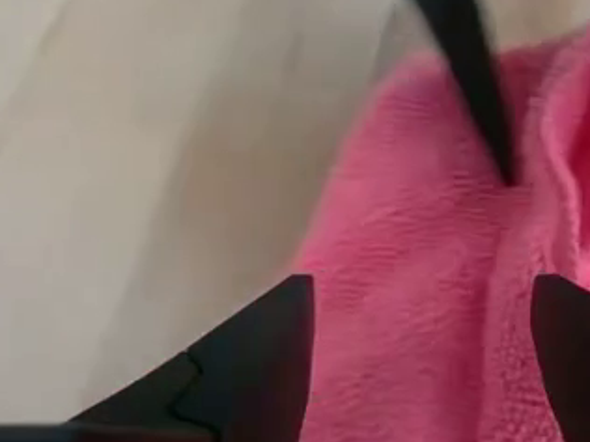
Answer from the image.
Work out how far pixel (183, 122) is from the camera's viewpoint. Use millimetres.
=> 176 millimeters
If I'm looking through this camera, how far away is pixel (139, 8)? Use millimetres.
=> 193 millimeters
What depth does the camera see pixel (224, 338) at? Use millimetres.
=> 80 millimeters
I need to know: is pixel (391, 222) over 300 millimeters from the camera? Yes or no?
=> no
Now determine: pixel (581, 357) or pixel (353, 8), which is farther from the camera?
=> pixel (353, 8)
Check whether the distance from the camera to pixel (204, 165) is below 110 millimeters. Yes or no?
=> no
